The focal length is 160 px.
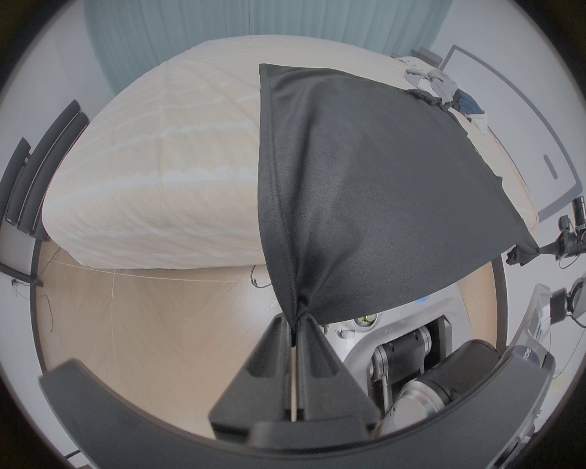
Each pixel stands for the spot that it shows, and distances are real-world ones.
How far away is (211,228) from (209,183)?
0.053 m

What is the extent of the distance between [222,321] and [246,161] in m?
0.505

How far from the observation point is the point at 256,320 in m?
0.468

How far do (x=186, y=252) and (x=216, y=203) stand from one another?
13.4 cm

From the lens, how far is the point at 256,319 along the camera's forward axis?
0.469 metres

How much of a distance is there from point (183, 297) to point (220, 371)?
28.2 centimetres

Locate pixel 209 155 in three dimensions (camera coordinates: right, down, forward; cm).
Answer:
(-8.5, -8.1, 14.4)

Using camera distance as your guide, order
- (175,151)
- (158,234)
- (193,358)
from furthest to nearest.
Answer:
(193,358) > (158,234) > (175,151)

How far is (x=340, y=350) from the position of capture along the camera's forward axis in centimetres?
24.0

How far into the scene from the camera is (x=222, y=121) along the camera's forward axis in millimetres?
163

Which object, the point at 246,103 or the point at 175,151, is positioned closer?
the point at 175,151

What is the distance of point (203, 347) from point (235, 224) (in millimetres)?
511

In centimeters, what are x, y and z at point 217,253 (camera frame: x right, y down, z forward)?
(-11.5, 3.1, 23.3)

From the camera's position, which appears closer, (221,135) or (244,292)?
(221,135)

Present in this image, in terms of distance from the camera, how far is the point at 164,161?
137mm

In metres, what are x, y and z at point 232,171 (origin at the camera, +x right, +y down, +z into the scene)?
(-0.057, -0.061, 0.142)

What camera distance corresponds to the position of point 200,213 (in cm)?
15.1

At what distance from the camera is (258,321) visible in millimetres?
468

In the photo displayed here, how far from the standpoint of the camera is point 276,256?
0.116 m

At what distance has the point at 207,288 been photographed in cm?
48.5

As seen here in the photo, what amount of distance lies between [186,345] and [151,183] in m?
0.552

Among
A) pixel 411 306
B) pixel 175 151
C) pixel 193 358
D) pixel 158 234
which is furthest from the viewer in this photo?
pixel 193 358
